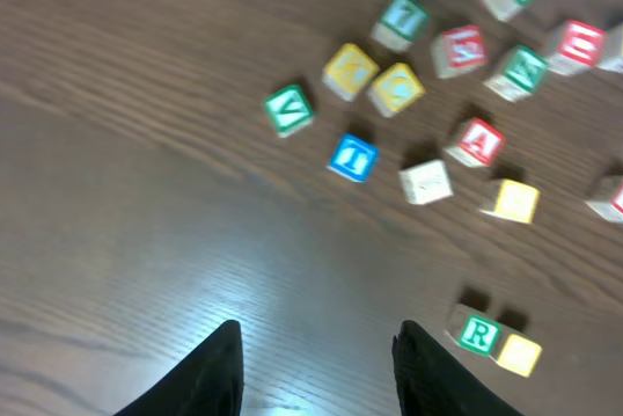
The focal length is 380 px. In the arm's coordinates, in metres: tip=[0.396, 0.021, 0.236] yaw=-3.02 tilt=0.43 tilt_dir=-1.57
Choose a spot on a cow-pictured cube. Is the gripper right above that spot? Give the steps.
Cow-pictured cube: at (622, 201)
Spot straight below the gripper: (298, 238)
Offset right in the image ≈ 0.272 m
Offset up in the image ≈ 0.037 m
Image right, in the arm's axes = (cos(yaw), sin(yaw)) = (cos(-3.02), sin(-3.02)) = (-0.993, -0.121)
Image up, in the arm's axes = (-sin(yaw), cos(yaw)) = (0.121, -0.993)
Move = offset right × image right + offset up × image up = 0.272 × (-0.993, -0.121) + 0.037 × (0.121, -0.993) = (-0.266, -0.070) m
Target = tip + move = (0.396, 0.021) + (-0.266, -0.070) = (0.130, -0.049) m
Length of the move = √((-0.266)² + (-0.070)²) = 0.275 m
Lined up (within 0.02 m)? 0.275 ≥ 0.02, so no
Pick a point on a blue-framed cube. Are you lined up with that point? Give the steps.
Blue-framed cube: at (354, 155)
Spot straight below the gripper: (298, 238)
Offset right in the image ≈ 0.044 m
Offset up in the image ≈ 0.070 m
Image right, in the arm's axes = (cos(yaw), sin(yaw)) = (cos(-3.02), sin(-3.02)) = (-0.993, -0.121)
Image up, in the arm's axes = (-sin(yaw), cos(yaw)) = (0.121, -0.993)
Move = offset right × image right + offset up × image up = 0.044 × (-0.993, -0.121) + 0.070 × (0.121, -0.993) = (-0.035, -0.075) m
Target = tip + move = (0.396, 0.021) + (-0.035, -0.075) = (0.361, -0.054) m
Length of the move = √((-0.035)² + (-0.075)²) = 0.083 m
Lined up (within 0.02 m)? 0.083 ≥ 0.02, so no
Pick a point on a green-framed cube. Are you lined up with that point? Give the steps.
Green-framed cube: at (287, 108)
Spot straight below the gripper: (298, 238)
Offset right in the image ≈ -0.010 m
Offset up in the image ≈ 0.107 m
Image right, in the arm's axes = (cos(yaw), sin(yaw)) = (cos(-3.02), sin(-3.02)) = (-0.993, -0.121)
Image up, in the arm's axes = (-sin(yaw), cos(yaw)) = (0.121, -0.993)
Move = offset right × image right + offset up × image up = -0.010 × (-0.993, -0.121) + 0.107 × (0.121, -0.993) = (0.023, -0.105) m
Target = tip + move = (0.396, 0.021) + (0.023, -0.105) = (0.419, -0.084) m
Length of the move = √(0.023² + (-0.105)²) = 0.107 m
Lined up (within 0.02 m)? 0.107 ≥ 0.02, so no
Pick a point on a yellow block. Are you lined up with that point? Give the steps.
Yellow block: at (352, 68)
Spot straight below the gripper: (298, 238)
Offset right in the image ≈ 0.041 m
Offset up in the image ≈ 0.140 m
Image right, in the arm's axes = (cos(yaw), sin(yaw)) = (cos(-3.02), sin(-3.02)) = (-0.993, -0.121)
Image up, in the arm's axes = (-sin(yaw), cos(yaw)) = (0.121, -0.993)
Move = offset right × image right + offset up × image up = 0.041 × (-0.993, -0.121) + 0.140 × (0.121, -0.993) = (-0.024, -0.144) m
Target = tip + move = (0.396, 0.021) + (-0.024, -0.144) = (0.372, -0.123) m
Length of the move = √((-0.024)² + (-0.144)²) = 0.146 m
Lined up (within 0.02 m)? 0.146 ≥ 0.02, so no
